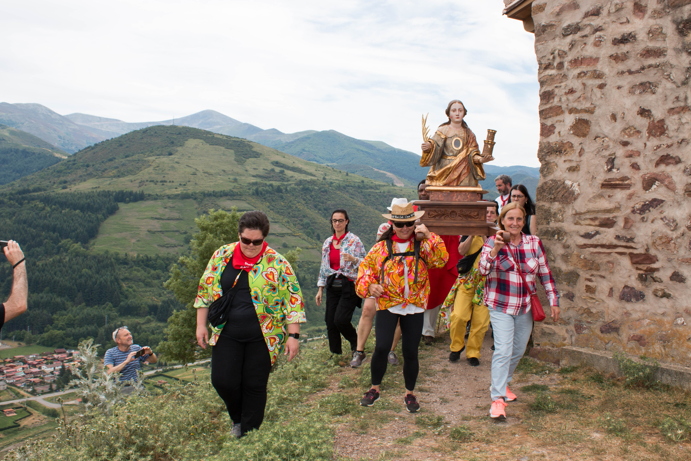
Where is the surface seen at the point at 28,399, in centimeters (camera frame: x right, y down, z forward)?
(-2844, 1513, 4044)

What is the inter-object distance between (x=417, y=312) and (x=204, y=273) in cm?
177

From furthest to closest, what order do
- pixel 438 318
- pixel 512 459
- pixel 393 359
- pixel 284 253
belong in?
pixel 284 253 > pixel 438 318 > pixel 393 359 > pixel 512 459

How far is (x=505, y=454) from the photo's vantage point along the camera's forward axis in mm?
3066

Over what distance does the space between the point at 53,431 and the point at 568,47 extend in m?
6.92

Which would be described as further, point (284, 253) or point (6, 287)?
point (6, 287)

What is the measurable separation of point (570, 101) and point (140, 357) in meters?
6.02

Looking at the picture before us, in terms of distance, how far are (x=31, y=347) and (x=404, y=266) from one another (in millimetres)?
66507

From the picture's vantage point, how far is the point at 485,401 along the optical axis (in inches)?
168

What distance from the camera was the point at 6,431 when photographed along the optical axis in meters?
33.5

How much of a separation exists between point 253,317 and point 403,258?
1.34m

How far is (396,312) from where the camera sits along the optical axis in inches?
151

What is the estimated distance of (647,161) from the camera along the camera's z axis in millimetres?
4332

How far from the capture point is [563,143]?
4.91 metres

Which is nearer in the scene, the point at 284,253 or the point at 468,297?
the point at 468,297

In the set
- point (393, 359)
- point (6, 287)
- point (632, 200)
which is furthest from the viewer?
point (6, 287)

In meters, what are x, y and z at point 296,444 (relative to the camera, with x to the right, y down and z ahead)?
(-0.35, 1.51, 3.17)

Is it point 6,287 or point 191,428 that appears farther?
point 6,287

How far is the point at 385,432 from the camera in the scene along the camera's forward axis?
12.0ft

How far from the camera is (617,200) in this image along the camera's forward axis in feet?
14.8

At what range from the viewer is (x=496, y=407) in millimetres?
3738

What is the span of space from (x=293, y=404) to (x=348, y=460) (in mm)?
1658

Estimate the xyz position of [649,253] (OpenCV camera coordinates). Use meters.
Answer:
(2.91, 0.22, 4.32)
